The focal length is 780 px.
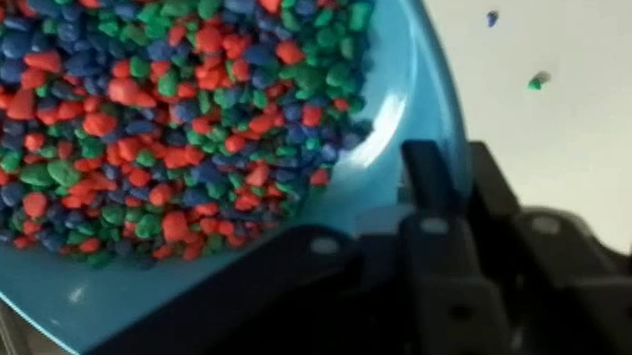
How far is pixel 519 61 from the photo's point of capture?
1.102 feet

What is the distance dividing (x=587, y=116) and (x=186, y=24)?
217 mm

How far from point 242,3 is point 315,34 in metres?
0.018

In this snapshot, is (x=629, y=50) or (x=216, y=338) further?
(x=629, y=50)

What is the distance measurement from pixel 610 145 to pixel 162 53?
0.229 metres

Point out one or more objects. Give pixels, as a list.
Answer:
- blue bowl (405, 60)

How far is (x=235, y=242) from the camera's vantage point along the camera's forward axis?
0.220 meters

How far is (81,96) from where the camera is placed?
199mm

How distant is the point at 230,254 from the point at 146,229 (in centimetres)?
2.5

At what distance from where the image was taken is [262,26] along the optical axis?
180mm

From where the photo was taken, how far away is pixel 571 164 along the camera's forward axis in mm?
353

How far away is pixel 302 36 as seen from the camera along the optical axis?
0.181m

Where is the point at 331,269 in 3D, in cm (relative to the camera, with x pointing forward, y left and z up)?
(11.6, -0.2, -1.3)

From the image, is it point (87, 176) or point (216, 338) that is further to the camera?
point (87, 176)

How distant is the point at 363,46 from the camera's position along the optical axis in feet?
0.594

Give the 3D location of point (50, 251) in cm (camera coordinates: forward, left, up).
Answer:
(22.8, 7.7, -2.1)

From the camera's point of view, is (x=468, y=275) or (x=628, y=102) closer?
(x=468, y=275)

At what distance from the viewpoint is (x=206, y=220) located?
0.217m
